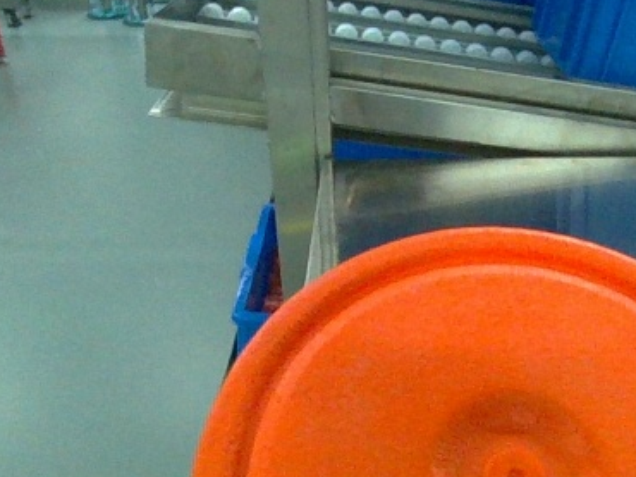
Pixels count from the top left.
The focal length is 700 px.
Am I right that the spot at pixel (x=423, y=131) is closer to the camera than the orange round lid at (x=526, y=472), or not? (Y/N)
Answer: N
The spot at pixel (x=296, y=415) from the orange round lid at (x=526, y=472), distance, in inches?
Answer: 0.9 inches
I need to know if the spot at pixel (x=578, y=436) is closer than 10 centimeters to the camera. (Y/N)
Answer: Y
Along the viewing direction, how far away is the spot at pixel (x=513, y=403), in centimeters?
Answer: 6.8 centimeters
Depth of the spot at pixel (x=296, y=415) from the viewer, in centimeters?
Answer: 6.9 centimeters
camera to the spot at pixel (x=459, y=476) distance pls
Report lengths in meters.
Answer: 0.067 meters
